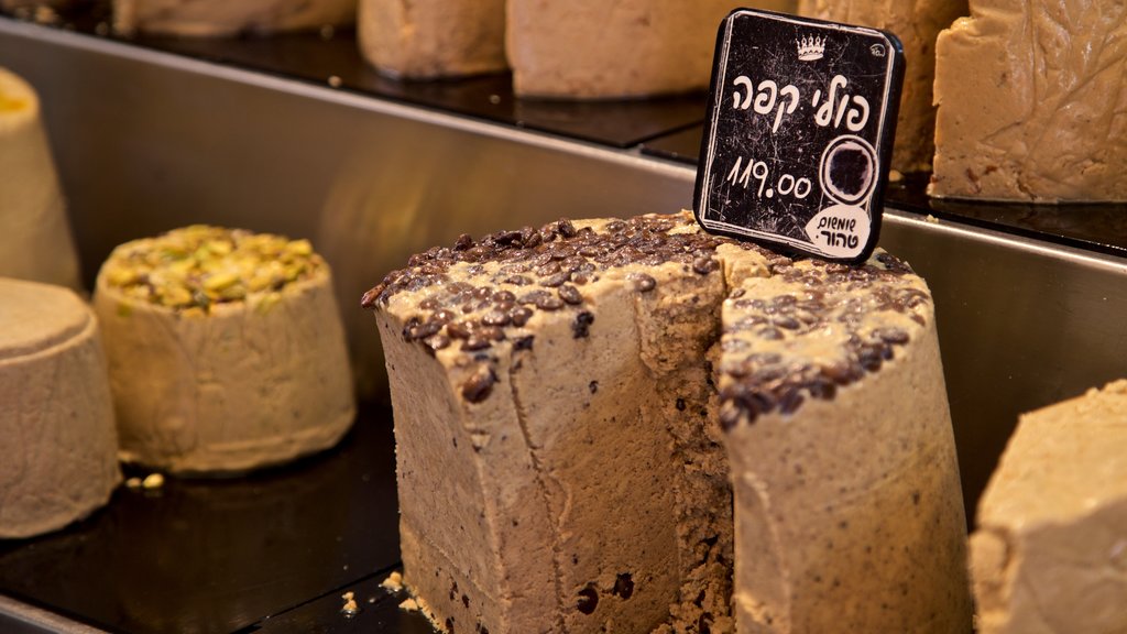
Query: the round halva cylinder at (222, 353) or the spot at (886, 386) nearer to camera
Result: The spot at (886, 386)
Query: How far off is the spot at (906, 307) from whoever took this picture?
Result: Approx. 78.3 cm
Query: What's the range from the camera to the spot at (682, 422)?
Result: Approx. 84.0 cm
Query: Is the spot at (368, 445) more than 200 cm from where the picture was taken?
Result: No
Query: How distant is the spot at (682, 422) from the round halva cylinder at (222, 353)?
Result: Approx. 27.0 cm
